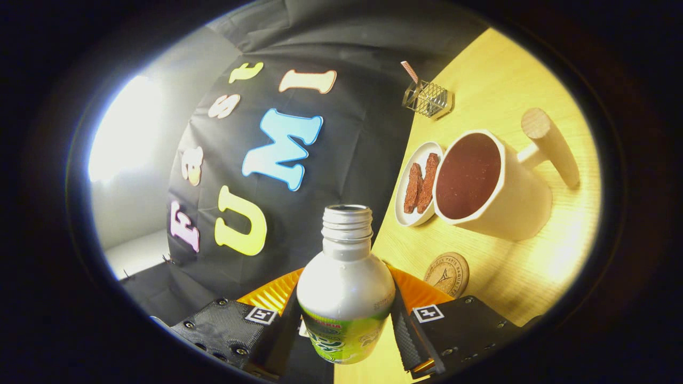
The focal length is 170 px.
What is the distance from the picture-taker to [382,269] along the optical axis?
10.3 centimetres

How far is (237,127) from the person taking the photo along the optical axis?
667 mm

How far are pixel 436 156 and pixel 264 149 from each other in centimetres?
64.2

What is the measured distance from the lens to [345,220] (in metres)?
0.095

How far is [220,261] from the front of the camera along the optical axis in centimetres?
65.4

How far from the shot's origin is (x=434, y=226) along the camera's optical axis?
0.974ft

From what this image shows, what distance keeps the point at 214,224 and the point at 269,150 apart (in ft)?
1.598

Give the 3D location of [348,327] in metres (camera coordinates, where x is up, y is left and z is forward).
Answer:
(-0.091, -0.001, 0.079)

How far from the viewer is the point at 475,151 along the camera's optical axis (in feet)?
0.399

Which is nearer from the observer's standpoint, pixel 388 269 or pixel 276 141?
pixel 388 269

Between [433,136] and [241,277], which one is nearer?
[433,136]

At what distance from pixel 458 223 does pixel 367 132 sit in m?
0.630

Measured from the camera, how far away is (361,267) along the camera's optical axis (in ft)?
0.315

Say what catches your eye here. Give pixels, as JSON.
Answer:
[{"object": "green label", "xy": [346, 340]}]

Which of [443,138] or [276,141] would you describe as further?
[276,141]

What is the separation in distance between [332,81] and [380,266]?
0.892 meters

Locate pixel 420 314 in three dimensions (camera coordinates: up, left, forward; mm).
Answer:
(-66, -37, 62)

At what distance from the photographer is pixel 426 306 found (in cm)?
6.8
